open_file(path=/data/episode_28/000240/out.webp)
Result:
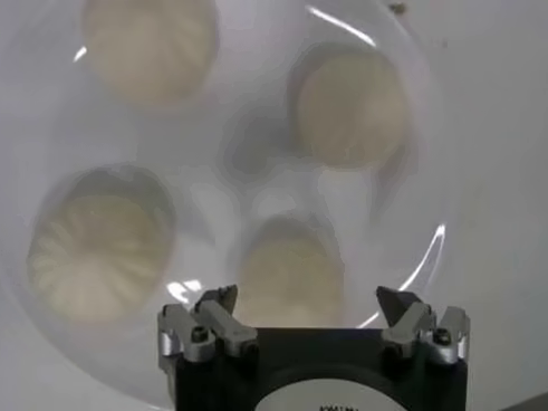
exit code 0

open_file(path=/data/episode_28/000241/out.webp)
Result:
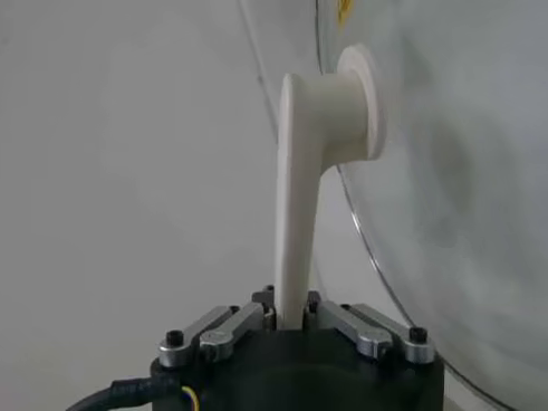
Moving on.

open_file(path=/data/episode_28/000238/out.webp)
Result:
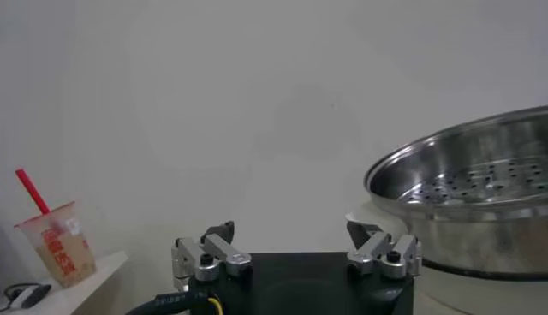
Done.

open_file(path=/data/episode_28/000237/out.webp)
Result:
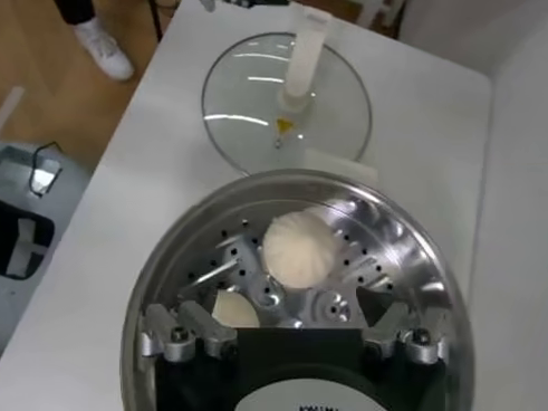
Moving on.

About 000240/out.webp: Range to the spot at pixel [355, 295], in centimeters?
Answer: 28.1 centimetres.
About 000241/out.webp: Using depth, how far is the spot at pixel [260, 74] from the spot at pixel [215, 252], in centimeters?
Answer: 26.7 centimetres.
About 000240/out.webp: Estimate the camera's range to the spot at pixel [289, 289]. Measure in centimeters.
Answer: 27.4 centimetres.
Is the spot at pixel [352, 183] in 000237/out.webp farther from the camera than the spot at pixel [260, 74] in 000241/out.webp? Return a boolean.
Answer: False
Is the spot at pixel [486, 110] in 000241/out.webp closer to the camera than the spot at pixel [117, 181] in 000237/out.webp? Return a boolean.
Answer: True
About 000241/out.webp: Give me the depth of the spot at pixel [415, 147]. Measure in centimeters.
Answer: 22.5 centimetres.
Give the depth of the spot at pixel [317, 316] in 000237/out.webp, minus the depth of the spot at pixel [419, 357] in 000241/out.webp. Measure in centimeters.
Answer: 22.5 centimetres.
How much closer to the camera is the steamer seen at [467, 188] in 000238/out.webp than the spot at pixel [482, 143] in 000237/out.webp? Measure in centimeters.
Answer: 23.2 centimetres.
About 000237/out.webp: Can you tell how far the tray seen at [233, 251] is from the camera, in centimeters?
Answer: 38.5 centimetres.
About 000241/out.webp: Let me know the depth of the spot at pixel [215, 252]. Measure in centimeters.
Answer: 52.7 centimetres.
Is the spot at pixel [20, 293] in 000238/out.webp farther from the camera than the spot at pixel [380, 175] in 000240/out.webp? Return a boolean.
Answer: True
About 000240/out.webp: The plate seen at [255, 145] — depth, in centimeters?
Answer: 26.6 centimetres.
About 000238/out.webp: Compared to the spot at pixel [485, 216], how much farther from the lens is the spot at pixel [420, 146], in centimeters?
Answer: 24.1 centimetres.
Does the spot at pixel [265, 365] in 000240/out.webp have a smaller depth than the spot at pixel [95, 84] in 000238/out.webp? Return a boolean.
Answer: True
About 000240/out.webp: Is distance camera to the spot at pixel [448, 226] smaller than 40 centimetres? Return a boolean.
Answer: True
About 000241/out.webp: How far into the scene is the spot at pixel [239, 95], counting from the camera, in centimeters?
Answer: 53.8 centimetres.
